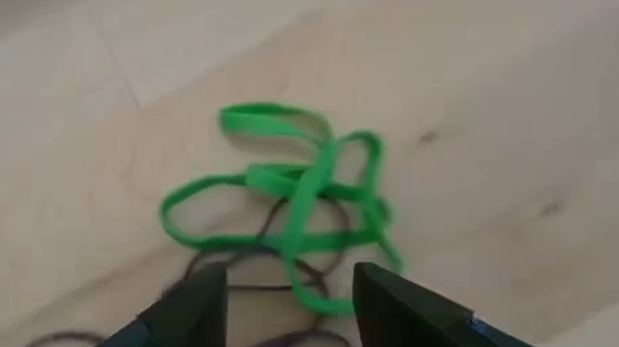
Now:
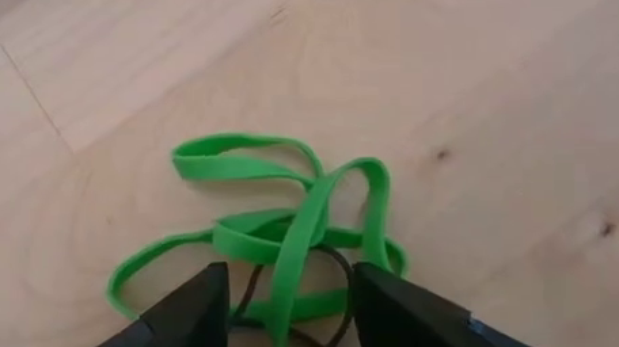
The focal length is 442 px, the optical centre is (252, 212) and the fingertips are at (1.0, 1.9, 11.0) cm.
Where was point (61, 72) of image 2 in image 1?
[137, 42]
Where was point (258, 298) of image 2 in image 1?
[275, 230]
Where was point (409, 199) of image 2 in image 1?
[398, 167]
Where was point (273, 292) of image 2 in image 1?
[286, 229]
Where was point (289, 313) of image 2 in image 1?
[297, 245]
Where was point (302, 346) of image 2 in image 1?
[303, 272]
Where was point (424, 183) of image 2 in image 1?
[411, 156]
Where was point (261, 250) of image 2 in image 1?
[288, 188]
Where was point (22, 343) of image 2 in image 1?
[86, 250]
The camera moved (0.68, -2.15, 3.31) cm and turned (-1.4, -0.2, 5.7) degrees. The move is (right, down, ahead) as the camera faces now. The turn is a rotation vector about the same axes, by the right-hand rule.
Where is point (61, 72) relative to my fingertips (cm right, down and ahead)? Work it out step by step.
Same point in image 1: (137, 42)
Lens distortion: small
Corrected for the turn = (137, 42) rotated by (1.4, 0.2, -5.7) degrees = (121, 42)
Disparity in x = 121 − 61 = 60 px
Pixels from centre = 121 − 252 = -131 px
Depth = (focal length × move right − pixels from centre × move ahead) / disparity = (442 × 0.68 − (-131) × 3.31) / 60 = (300.56 − (-433.61)) / 60 = 734.17 / 60 = 12.2 cm
Right of the camera = (x − centre x) × depth / focal length = (61 − 252) × 12.2 / 442 = -5.3 cm
Down from the camera = (y − centre y) × depth / focal length = (72 − 212) × 12.2 / 442 = -3.9 cm
From the fingertips = (right, down, depth) − fingertips = (-5.3, -3.9, 12.2) − (1.0, 1.9, 11.0) = (-6.3, -5.8, 1.2) cm
Would the fingertips close on that exact spot? no
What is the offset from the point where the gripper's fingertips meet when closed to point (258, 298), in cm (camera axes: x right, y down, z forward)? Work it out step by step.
Same point in image 1: (275, 230)
Lens distortion: small
Corrected for the turn = (275, 230) rotated by (1.4, 0.2, -5.7) degrees = (278, 217)
Disparity in y = 217 − 298 = -81 px
Pixels from centre = 217 − 212 = 5 px
Depth = (focal length × move down − pixels from centre × move ahead) / disparity = (442 × (-2.15) − 5 × 3.31) / (-81) = (-950.3 − 16.55) / (-81) = -966.85 / (-81) = 11.9 cm
Right of the camera = (x − centre x) × depth / focal length = (258 − 252) × 11.9 / 442 = 0.2 cm
Down from the camera = (y − centre y) × depth / focal length = (298 − 212) × 11.9 / 442 = 2.3 cm
From the fingertips = (right, down, depth) − fingertips = (0.2, 2.3, 11.9) − (1.0, 1.9, 11.0) = (-0.8, 0.4, 0.9) cm
Would the fingertips close on that exact spot? maybe
